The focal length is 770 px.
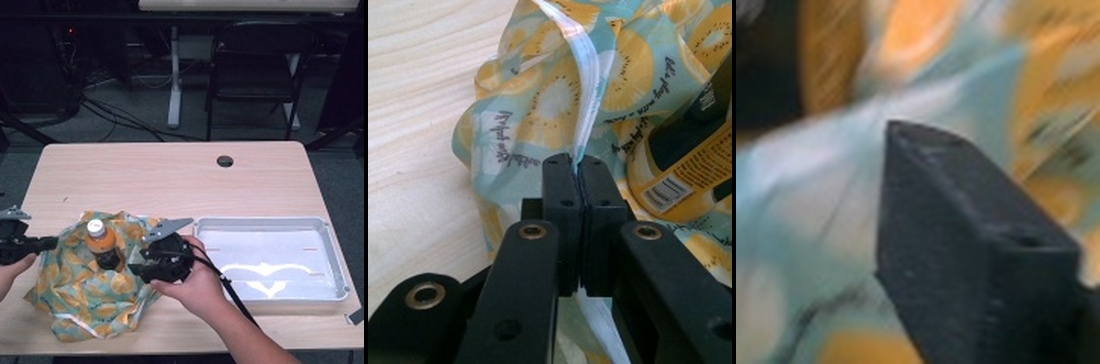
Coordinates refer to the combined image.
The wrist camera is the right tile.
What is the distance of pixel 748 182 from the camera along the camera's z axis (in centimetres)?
15.2

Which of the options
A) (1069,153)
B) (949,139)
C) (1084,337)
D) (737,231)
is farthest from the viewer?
(1069,153)

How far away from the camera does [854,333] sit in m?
0.173

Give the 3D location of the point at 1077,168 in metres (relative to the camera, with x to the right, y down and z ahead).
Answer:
(0.035, -0.004, 0.195)

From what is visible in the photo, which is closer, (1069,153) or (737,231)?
(737,231)

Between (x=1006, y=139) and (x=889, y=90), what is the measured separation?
3.5cm

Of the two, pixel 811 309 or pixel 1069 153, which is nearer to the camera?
pixel 811 309

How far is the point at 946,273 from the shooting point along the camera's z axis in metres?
0.088

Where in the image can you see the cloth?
[1038,30]

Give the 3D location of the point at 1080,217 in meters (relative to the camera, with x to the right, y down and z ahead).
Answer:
(0.034, 0.008, 0.191)

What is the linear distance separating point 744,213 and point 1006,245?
0.279 ft

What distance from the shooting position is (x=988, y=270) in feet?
0.258

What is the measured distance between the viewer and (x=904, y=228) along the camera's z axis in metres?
0.098

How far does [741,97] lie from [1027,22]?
0.072 meters

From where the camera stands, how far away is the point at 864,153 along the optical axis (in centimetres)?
15.0

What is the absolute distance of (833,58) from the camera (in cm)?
19.3

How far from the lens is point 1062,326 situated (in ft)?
0.266

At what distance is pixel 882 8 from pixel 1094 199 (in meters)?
0.067
